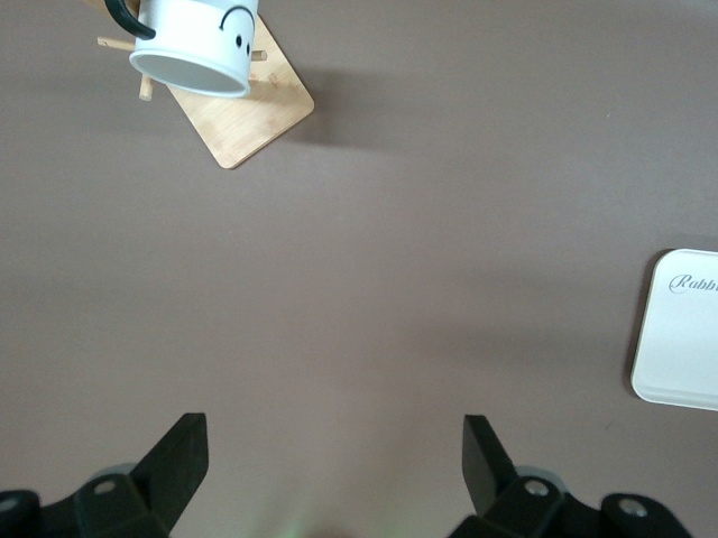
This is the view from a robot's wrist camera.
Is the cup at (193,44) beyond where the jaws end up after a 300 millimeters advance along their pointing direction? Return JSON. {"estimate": false}
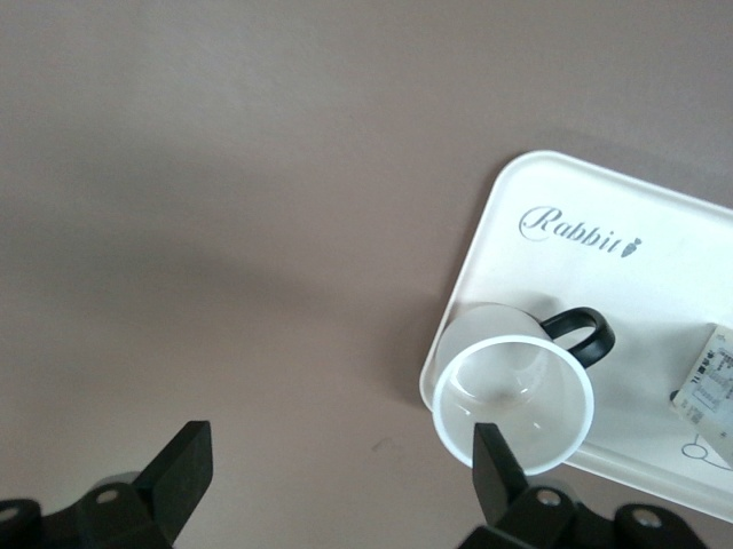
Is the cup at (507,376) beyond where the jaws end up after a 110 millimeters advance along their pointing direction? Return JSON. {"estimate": true}
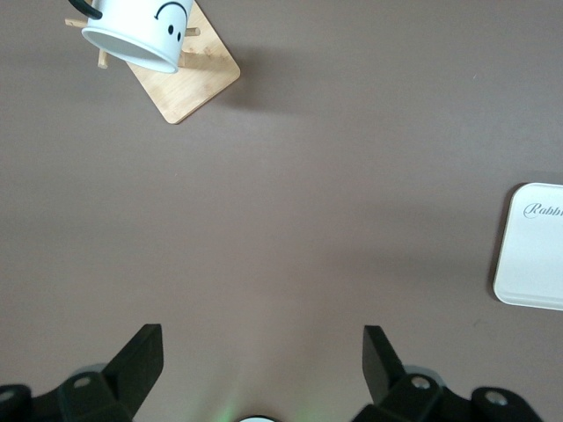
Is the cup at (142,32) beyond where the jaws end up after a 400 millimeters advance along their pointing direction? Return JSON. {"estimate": false}
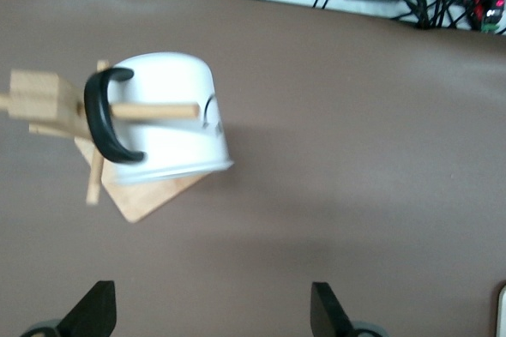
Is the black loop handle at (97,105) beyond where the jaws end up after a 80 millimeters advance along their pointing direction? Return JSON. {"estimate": false}
